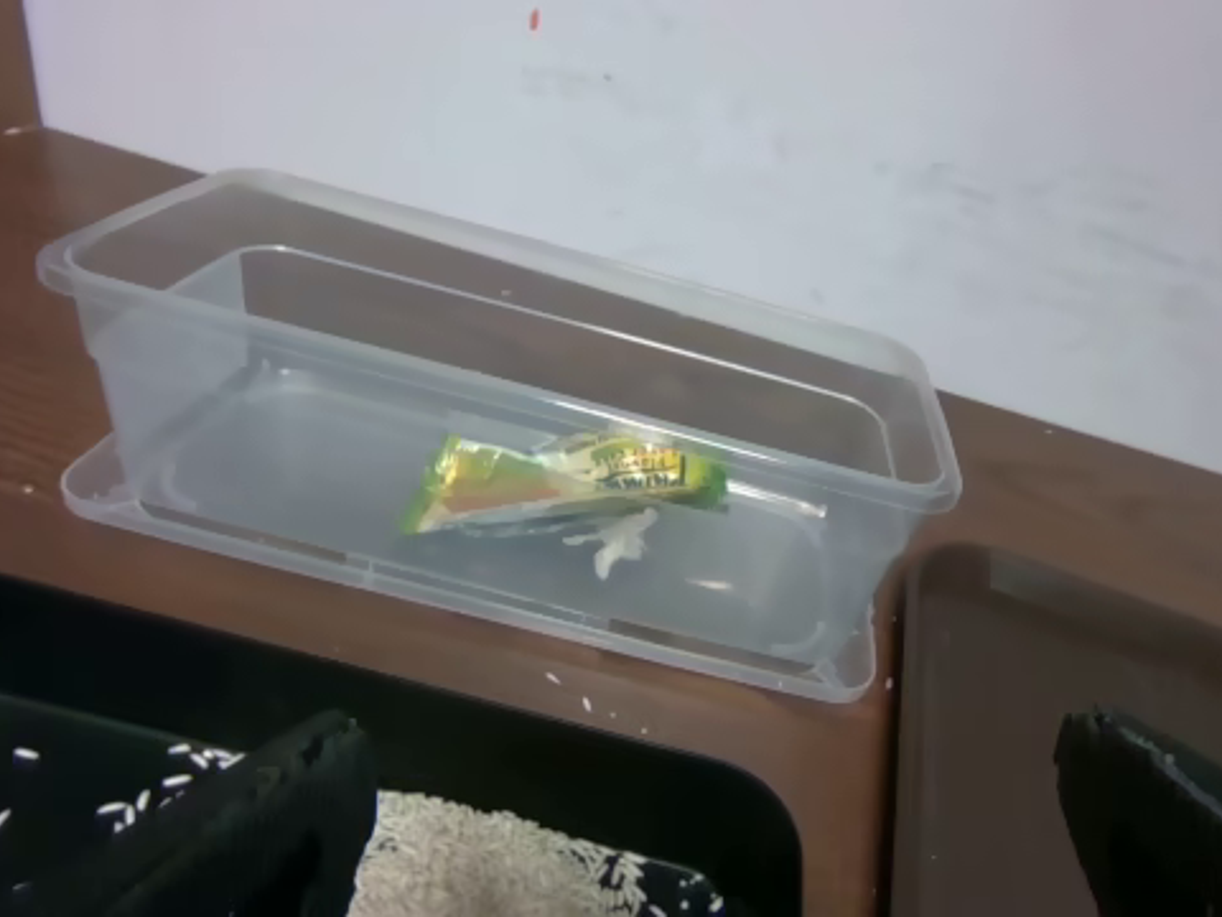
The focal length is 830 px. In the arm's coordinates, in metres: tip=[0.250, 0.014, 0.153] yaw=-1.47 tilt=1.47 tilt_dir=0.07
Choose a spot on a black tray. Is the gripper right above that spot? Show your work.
Black tray: at (19, 638)
Where the gripper would land: below the image
Offset right in the image ≈ -0.170 m
Offset up in the image ≈ 0.113 m
Image right, in the arm's axes = (cos(yaw), sin(yaw)) = (cos(-1.47), sin(-1.47)) = (0.101, -0.995)
Image up, in the arm's axes = (-sin(yaw), cos(yaw)) = (0.995, 0.101)
Move = offset right × image right + offset up × image up = -0.170 × (0.101, -0.995) + 0.113 × (0.995, 0.101) = (0.095, 0.181) m
Target = tip + move = (0.250, 0.014) + (0.095, 0.181) = (0.345, 0.195) m
Distance to move = √(0.095² + 0.181²) = 0.204 m
Lined up (within 0.02 m)? 0.204 ≥ 0.02, so no
